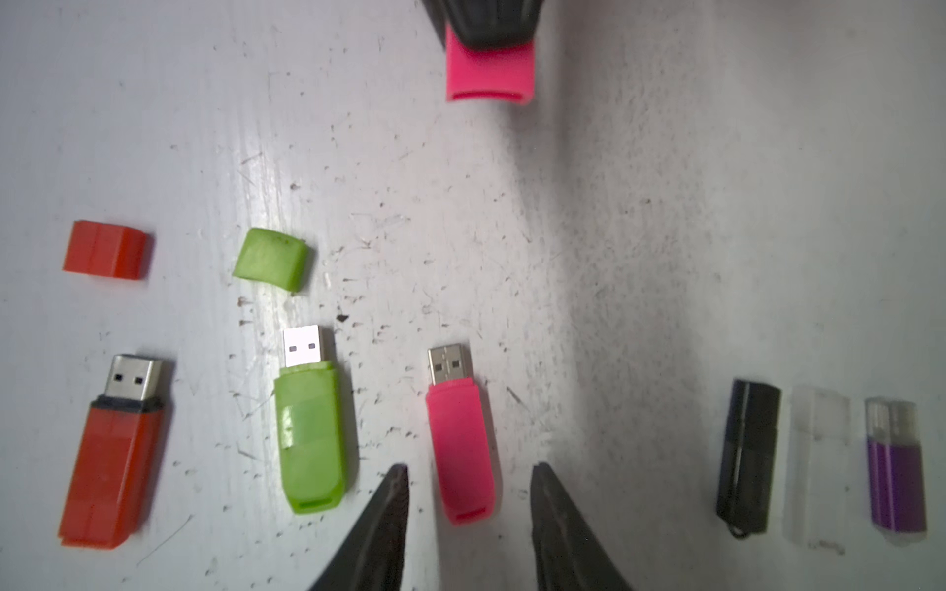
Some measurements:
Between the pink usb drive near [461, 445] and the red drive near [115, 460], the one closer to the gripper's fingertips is the pink usb drive.
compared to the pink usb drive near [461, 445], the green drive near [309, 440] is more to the left in this shot.
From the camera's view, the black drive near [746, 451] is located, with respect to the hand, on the right.
